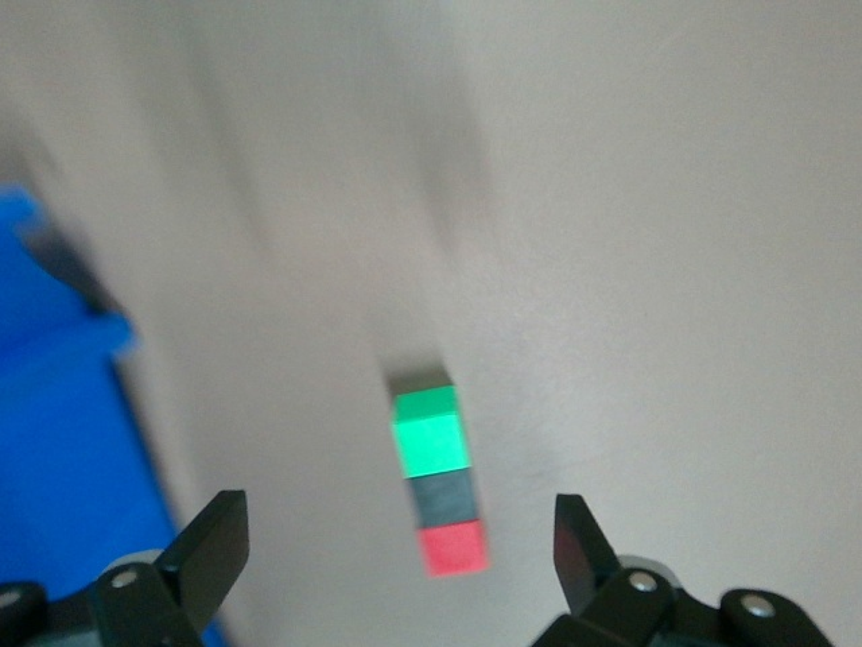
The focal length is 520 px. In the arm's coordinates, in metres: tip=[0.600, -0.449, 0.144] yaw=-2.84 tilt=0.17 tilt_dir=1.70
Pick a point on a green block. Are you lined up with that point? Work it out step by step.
Green block: at (426, 421)
Going straight down, the gripper lands at: (424, 371)
Error right in the image ~ 0.002 m
Error up in the image ~ -0.012 m
Image right, in the arm's axes = (cos(yaw), sin(yaw)) = (cos(-2.84), sin(-2.84)) = (-0.955, -0.297)
Image up, in the arm's axes = (-sin(yaw), cos(yaw)) = (0.297, -0.955)
Move = error right * image right + error up * image up = 0.002 * (-0.955, -0.297) + (-0.012) * (0.297, -0.955) = (-0.005, 0.011) m
Goal = tip + move = (0.600, -0.449) + (-0.005, 0.011) = (0.595, -0.438) m
Distance to move = sqrt((-0.005)**2 + 0.011**2) = 0.012 m
Lined up (within 0.02 m)? 0.012 < 0.02, so yes
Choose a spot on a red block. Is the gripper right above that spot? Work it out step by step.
Red block: at (453, 549)
Going straight down, the gripper lands at: (424, 371)
Error right in the image ~ 0.016 m
Error up in the image ~ -0.095 m
Image right, in the arm's axes = (cos(yaw), sin(yaw)) = (cos(-2.84), sin(-2.84)) = (-0.955, -0.297)
Image up, in the arm's axes = (-sin(yaw), cos(yaw)) = (0.297, -0.955)
Move = error right * image right + error up * image up = 0.016 * (-0.955, -0.297) + (-0.095) * (0.297, -0.955) = (-0.043, 0.086) m
Goal = tip + move = (0.600, -0.449) + (-0.043, 0.086) = (0.557, -0.363) m
Distance to move = sqrt((-0.043)**2 + 0.086**2) = 0.096 m
Lined up (within 0.02 m)? 0.096 >= 0.02, so no
